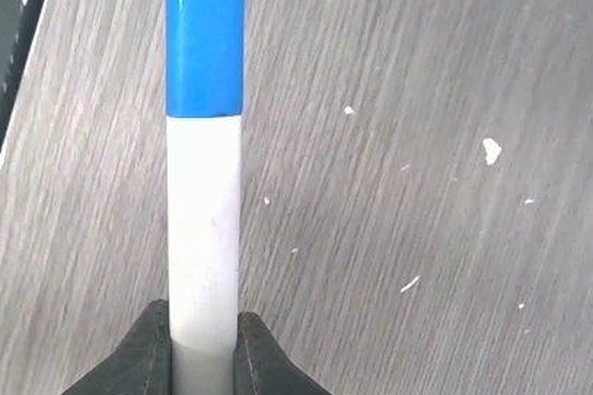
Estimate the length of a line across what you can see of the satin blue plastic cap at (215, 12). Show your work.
Actual size ≈ 1.2 cm
Edge pixels: (166, 12), (244, 12)
Size in the image = 244 - 166 = 78 px
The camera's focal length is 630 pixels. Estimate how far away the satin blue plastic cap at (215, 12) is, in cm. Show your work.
Depth = focal length * actual size / size in the image = 630 * 1.2 / 78 = 9.7 cm
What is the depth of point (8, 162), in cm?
24.9
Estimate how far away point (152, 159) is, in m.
0.253
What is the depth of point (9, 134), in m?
0.248
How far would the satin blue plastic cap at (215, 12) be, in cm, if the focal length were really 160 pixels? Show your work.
Depth = focal length * actual size / size in the image = 160 * 1.2 / 78 = 2.5 cm
